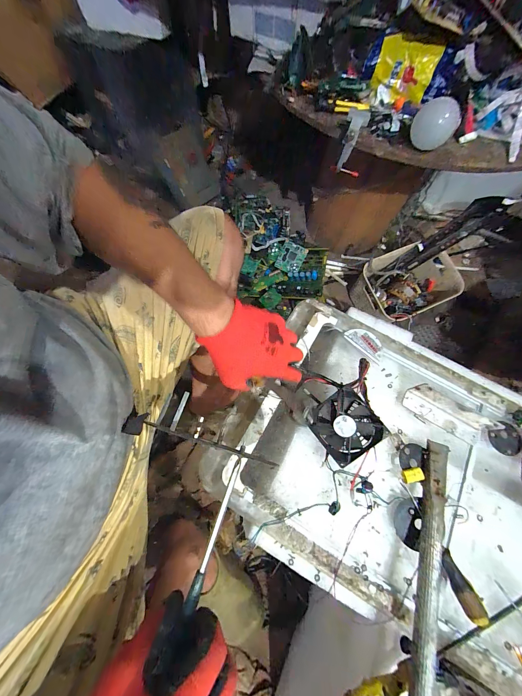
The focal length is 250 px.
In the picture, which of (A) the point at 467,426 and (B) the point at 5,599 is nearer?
(B) the point at 5,599

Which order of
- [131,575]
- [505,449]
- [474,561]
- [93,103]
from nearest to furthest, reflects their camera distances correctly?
[131,575], [474,561], [505,449], [93,103]

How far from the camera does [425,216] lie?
105.5 cm

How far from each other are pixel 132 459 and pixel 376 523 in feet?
1.186

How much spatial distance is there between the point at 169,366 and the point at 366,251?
0.856 m

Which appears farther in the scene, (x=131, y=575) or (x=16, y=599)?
(x=131, y=575)

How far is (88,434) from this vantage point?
241mm

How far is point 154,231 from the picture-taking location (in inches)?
10.81

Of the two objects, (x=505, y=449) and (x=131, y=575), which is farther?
(x=505, y=449)

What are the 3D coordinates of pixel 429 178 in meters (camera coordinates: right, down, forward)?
(0.586, -0.590, 0.875)

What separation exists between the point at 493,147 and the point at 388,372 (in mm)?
451

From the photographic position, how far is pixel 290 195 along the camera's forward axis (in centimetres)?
101.4

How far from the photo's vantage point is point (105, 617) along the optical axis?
273 mm

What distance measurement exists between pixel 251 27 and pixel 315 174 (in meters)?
0.630

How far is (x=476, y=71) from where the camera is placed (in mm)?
432

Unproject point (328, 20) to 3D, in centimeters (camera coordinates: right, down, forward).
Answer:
(11.7, -57.8, 44.0)

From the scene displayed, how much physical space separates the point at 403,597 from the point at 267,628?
14.21 inches

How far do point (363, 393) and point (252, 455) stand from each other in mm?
217

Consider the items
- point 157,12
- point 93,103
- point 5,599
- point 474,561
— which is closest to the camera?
point 5,599

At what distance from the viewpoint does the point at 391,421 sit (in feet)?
1.445

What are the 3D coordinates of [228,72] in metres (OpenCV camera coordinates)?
(-0.095, -0.787, 0.711)

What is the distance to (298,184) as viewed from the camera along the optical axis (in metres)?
1.177

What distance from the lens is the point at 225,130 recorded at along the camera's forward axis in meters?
1.150
